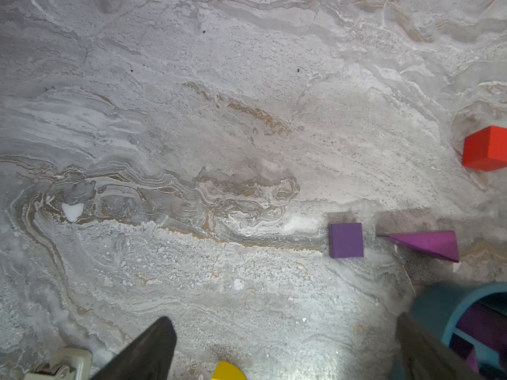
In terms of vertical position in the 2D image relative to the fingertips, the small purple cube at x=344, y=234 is further up.
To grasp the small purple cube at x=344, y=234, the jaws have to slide right.
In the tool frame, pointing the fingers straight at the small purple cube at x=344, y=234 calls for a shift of 5 cm right and 3 cm down.
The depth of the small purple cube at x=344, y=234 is 21 cm.
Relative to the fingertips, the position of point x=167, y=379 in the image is lower.
